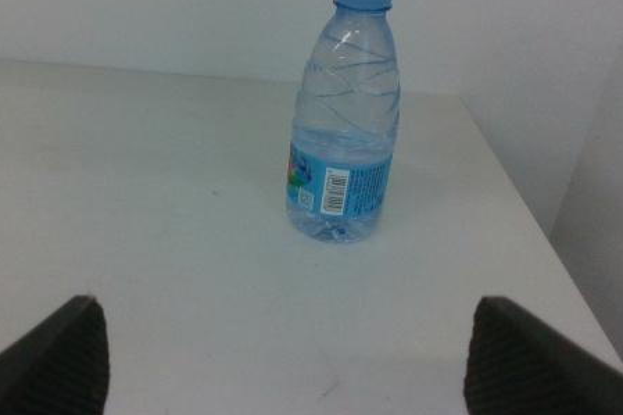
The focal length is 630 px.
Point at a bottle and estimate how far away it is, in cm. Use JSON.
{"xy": [350, 92], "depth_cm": 36.6}
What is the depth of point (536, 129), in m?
0.672
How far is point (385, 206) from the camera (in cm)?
46.0
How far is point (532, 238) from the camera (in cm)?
44.1
